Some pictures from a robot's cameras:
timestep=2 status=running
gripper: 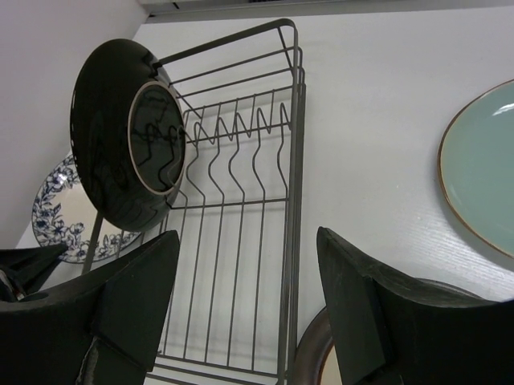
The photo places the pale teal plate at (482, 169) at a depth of 32.0 centimetres.
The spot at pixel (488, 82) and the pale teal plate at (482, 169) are 11.2 centimetres apart.
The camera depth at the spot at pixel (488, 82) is 35.4 centimetres.
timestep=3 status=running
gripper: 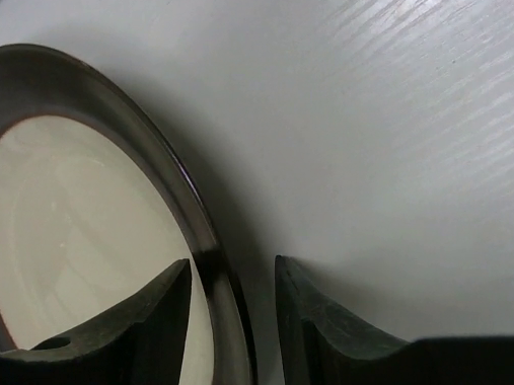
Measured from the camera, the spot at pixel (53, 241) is 20.3 centimetres away.
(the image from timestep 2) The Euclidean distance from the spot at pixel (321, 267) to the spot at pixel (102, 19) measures 79.5 centimetres.
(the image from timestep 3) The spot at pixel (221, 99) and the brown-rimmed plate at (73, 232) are 10.5 centimetres apart.
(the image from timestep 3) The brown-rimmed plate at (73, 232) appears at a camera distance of 19.4 centimetres.
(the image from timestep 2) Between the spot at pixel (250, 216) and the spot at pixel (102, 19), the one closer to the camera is the spot at pixel (250, 216).
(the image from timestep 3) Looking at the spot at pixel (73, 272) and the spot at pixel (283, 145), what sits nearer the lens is the spot at pixel (283, 145).
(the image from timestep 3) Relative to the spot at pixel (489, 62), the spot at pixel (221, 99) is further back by 4.1 centimetres.
